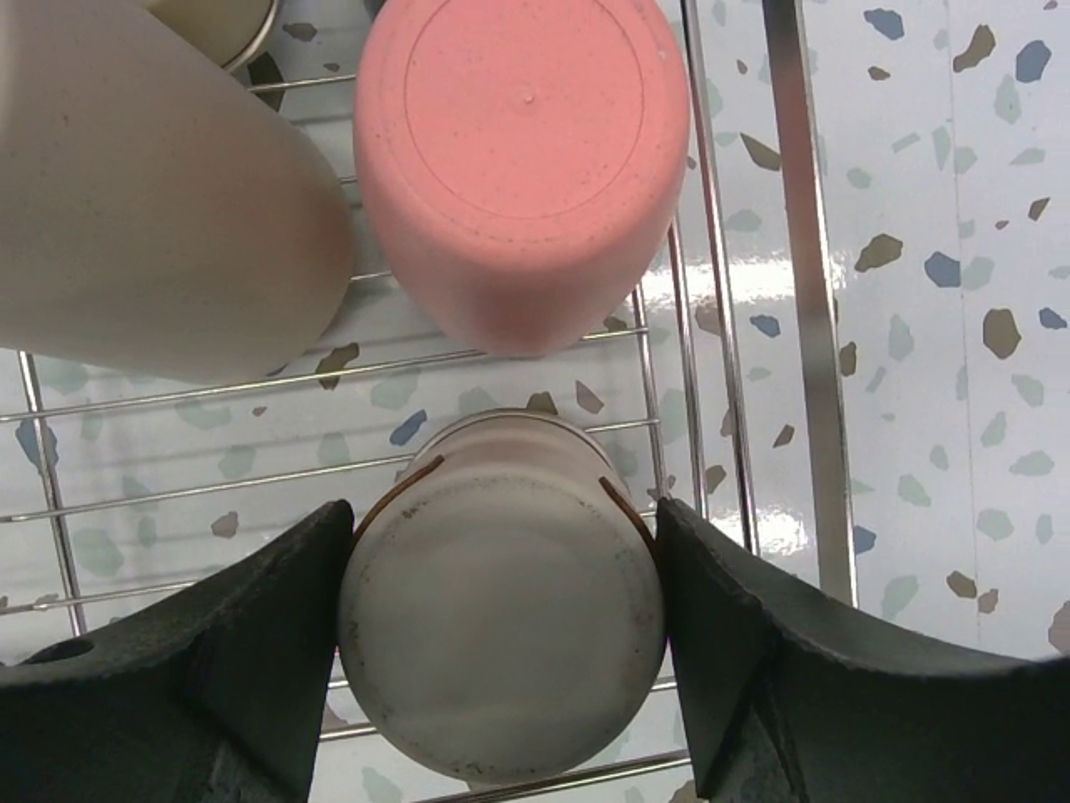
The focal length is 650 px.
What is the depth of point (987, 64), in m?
0.235
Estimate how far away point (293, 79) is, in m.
0.223
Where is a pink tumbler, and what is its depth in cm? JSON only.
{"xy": [522, 124], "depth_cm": 9.9}
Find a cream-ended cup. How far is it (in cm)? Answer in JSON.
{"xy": [504, 614], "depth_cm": 12.0}
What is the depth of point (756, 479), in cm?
24.2
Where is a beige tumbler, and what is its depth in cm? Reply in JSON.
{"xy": [176, 230], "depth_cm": 11.2}
